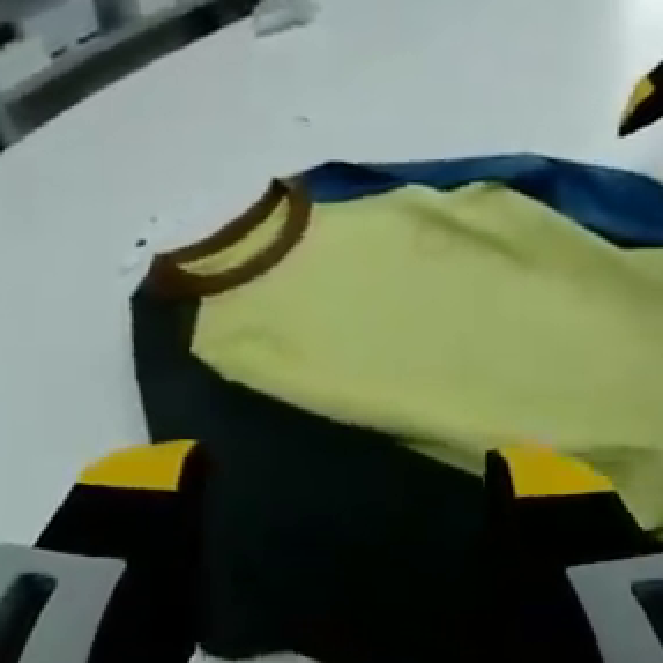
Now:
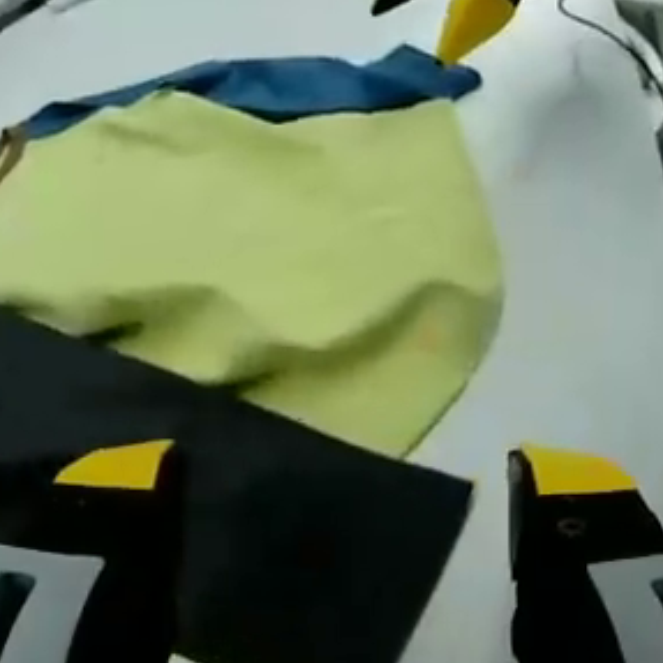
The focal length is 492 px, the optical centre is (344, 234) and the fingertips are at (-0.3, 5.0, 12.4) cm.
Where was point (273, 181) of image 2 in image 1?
[631, 318]
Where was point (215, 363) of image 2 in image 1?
[641, 513]
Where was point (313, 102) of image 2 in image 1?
[647, 230]
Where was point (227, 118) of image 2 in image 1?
[573, 235]
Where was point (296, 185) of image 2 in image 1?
[654, 327]
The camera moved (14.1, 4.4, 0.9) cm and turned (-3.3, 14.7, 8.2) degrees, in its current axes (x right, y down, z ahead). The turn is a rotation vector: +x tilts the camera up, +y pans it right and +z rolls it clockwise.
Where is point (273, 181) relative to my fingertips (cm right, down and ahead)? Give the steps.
Match in image 1: (631, 318)
Lens distortion: too large to triangulate
Estimated depth ≈ 26.7 cm
Right of the camera = (x - centre x) × depth / focal length = (273 - 344) × 26.7 / 492 = -3.9 cm
Down from the camera = (y - centre y) × depth / focal length = (181 - 234) × 26.7 / 492 = -2.9 cm
Offset = (right, down, depth) - fingertips = (-3.9, -2.9, 26.7) - (-0.3, 5.0, 12.4) = (-3.6, -7.9, 14.3) cm
Is that point where the fingertips would close? no
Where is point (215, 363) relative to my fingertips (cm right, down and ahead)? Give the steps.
Match in image 1: (641, 513)
Lens distortion: too large to triangulate
Estimated depth ≈ 17.7 cm
Right of the camera ≈ -4.9 cm
Down from the camera ≈ 4.9 cm
Offset = (right, down, depth) - fingertips = (-4.9, 4.9, 17.7) - (-0.3, 5.0, 12.4) = (-4.6, -0.1, 5.3) cm
Is that point where the fingertips would close? no
